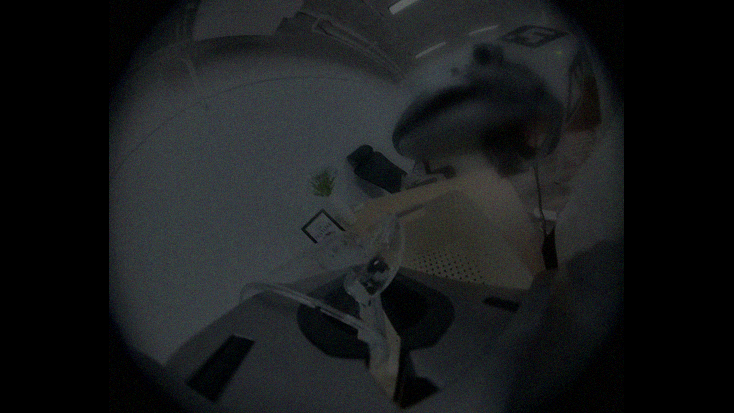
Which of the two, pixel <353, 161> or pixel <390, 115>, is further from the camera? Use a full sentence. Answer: Between pixel <353, 161> and pixel <390, 115>, the more distant from the lens is pixel <390, 115>.
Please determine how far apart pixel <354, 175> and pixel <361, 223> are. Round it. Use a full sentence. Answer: Going straight from pixel <354, 175> to pixel <361, 223> covers 63 cm.
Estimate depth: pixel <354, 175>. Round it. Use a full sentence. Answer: The camera sees pixel <354, 175> at a depth of 114 cm.
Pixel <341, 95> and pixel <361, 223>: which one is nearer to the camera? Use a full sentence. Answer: Between pixel <361, 223> and pixel <341, 95>, the nearer to the camera turns out to be pixel <361, 223>.
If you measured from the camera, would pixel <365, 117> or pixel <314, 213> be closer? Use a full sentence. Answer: Of pixel <365, 117> and pixel <314, 213>, the one in front from the camera's view is pixel <314, 213>.
